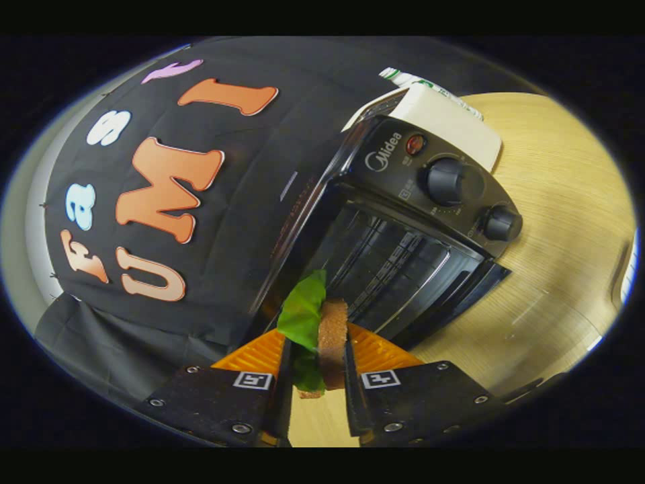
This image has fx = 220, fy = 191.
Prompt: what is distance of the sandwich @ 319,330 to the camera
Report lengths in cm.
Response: 10.5cm

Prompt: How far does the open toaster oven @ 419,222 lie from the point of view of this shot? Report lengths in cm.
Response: 12.5cm

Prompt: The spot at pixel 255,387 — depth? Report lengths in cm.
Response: 5.8cm

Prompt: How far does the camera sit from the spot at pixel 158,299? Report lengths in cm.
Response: 67.7cm

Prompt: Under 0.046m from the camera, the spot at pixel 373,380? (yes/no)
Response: no

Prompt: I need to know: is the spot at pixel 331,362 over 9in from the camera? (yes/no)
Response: no

